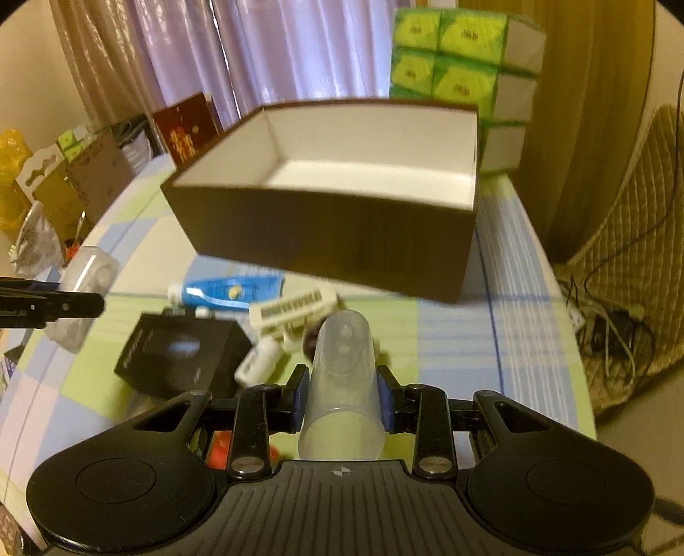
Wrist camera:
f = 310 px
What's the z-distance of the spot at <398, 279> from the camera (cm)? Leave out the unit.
30.2
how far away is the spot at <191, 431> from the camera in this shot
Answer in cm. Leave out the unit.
6.7
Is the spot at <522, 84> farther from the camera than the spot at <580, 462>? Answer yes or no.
yes
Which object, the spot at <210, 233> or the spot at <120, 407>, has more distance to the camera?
spot at <210, 233>
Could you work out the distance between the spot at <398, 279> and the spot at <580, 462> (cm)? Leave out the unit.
26.0
